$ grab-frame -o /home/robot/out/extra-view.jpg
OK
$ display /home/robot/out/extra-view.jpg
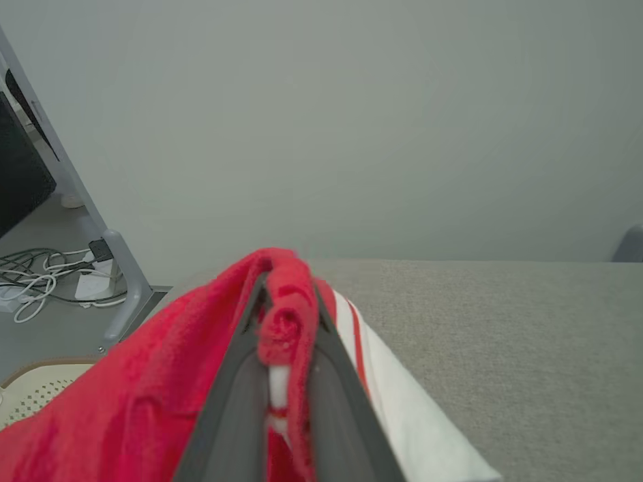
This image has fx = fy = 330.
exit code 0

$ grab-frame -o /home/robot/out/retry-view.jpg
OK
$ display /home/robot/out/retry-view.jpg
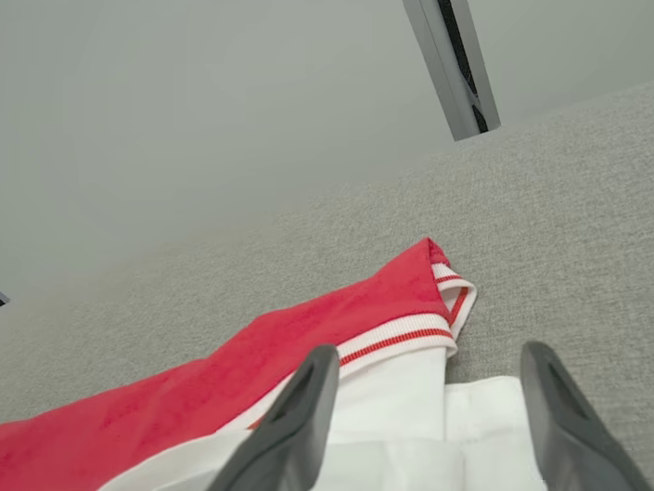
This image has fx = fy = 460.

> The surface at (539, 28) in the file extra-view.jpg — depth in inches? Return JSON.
{"answer_in": 15.8}
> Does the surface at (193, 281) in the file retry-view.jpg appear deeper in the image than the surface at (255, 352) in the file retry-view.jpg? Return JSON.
{"answer": true}
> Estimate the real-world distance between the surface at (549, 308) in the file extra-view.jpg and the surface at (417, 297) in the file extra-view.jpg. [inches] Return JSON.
{"answer_in": 3.8}
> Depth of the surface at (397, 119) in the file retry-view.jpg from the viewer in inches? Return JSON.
{"answer_in": 24.5}
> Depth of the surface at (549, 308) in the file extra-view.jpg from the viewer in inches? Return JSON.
{"answer_in": 10.3}
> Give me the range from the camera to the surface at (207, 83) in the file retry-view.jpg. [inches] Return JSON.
{"answer_in": 26.3}
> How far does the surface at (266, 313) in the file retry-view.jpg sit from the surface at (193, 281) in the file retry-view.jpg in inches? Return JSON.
{"answer_in": 4.5}
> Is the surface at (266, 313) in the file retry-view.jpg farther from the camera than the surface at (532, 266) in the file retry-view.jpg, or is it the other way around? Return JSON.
{"answer": "surface at (266, 313) in the file retry-view.jpg"}
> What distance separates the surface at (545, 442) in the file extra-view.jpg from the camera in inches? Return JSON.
{"answer_in": 7.0}
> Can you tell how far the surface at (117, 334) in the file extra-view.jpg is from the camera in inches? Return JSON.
{"answer_in": 26.9}
